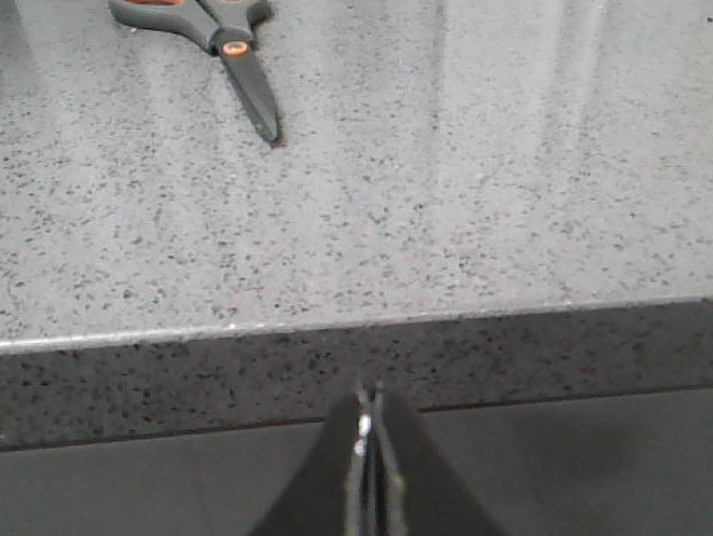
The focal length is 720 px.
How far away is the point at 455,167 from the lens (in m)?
0.266

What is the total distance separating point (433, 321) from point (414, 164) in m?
0.083

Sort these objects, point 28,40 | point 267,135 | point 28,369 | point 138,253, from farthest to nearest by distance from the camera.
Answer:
point 28,40
point 267,135
point 138,253
point 28,369

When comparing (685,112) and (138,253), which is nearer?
(138,253)

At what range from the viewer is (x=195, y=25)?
1.161 ft

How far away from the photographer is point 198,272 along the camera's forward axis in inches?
8.61

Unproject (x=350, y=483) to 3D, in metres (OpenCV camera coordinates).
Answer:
(-0.001, 0.025, 0.086)

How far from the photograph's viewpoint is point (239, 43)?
1.101 feet

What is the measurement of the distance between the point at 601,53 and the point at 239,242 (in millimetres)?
217

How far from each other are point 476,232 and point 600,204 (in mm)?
47

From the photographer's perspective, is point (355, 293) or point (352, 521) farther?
point (355, 293)

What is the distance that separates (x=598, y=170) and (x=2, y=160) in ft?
0.721

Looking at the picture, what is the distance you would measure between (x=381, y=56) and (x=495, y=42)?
0.200ft

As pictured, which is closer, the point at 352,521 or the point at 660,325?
the point at 352,521

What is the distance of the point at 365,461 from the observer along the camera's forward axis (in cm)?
9.2

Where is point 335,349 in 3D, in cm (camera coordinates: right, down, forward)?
(-0.6, 2.3, 20.5)

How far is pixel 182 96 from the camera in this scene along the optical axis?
31.2 centimetres

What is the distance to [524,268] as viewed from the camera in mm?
219

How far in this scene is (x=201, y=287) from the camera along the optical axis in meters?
0.213

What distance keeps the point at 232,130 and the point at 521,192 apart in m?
0.117

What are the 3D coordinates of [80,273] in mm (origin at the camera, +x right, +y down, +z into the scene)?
(-82, 2, 218)

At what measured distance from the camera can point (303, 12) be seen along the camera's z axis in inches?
15.57

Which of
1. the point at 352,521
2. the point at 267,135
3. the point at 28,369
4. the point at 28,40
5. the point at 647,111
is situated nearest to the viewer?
the point at 352,521
